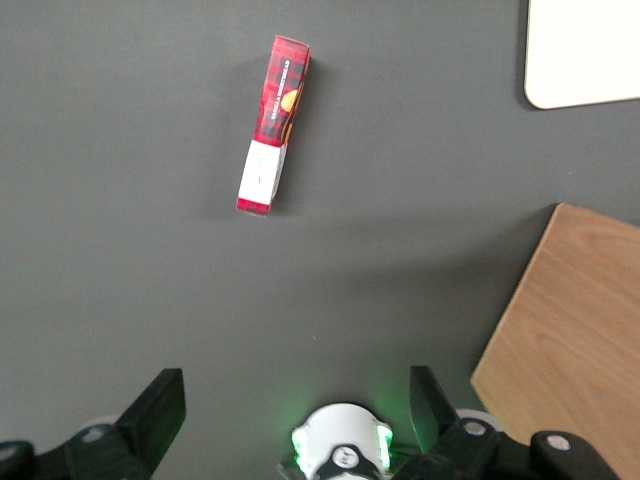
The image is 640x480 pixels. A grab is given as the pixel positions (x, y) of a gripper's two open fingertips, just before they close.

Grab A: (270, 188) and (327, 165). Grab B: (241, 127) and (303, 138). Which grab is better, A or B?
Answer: B

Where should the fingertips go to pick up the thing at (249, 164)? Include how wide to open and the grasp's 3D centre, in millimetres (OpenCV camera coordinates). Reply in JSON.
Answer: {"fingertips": [[249, 125], [295, 140]], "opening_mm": 63, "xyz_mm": [-66, -148, 511]}

